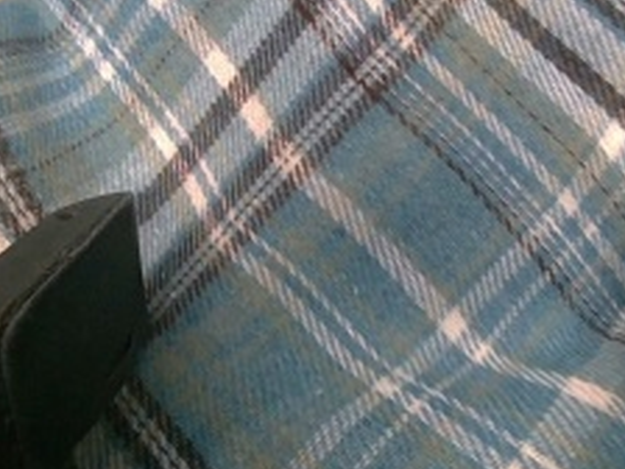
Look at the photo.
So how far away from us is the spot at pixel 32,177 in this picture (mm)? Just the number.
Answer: 110
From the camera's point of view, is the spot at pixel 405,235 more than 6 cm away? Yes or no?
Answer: Yes
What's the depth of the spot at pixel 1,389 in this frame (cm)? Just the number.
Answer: 6
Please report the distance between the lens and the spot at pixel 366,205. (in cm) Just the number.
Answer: 11
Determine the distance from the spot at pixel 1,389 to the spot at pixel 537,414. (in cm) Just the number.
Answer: 8
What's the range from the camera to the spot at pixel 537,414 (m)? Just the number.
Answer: 0.10
